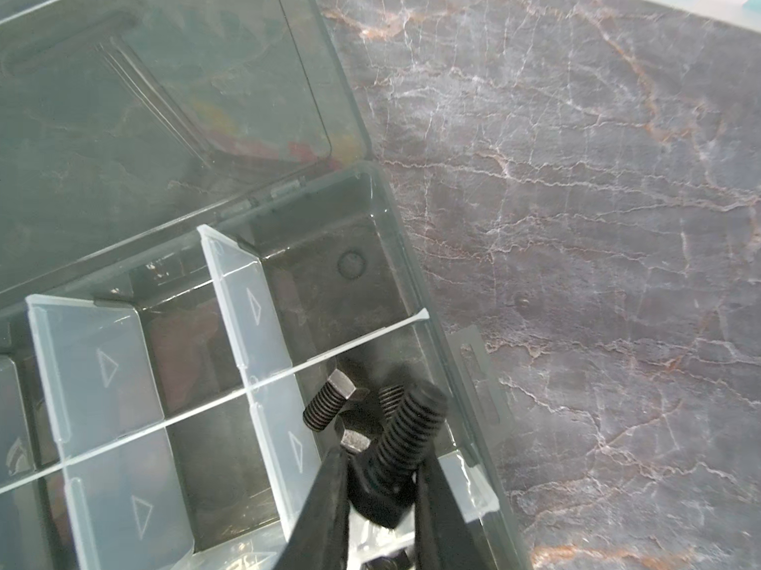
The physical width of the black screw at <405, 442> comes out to 0.4 inches.
